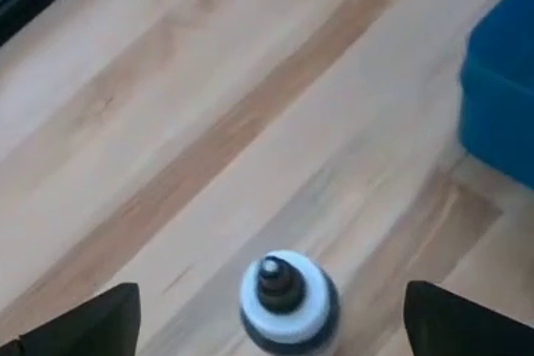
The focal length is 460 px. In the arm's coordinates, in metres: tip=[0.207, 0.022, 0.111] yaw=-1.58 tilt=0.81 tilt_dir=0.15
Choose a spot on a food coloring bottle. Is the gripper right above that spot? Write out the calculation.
Food coloring bottle: at (288, 311)
Where the gripper would land: (286, 336)
Offset right in the picture: about 0.001 m
Offset up in the picture: about 0.007 m
Picture right, in the arm's axes = (cos(yaw), sin(yaw)) = (cos(-1.58), sin(-1.58)) = (-0.009, -1.000)
Picture up, in the arm's axes = (-sin(yaw), cos(yaw)) = (1.000, -0.009)
Move = offset right * picture right + offset up * picture up = 0.001 * (-0.009, -1.000) + 0.007 * (1.000, -0.009) = (0.007, -0.001) m
New position = tip + move = (0.207, 0.022) + (0.007, -0.001) = (0.214, 0.021) m
Length of the move = sqrt(0.007^2 + (-0.001)^2) = 0.007 m
Lined up (within 0.02 m)? 0.007 < 0.02, so yes
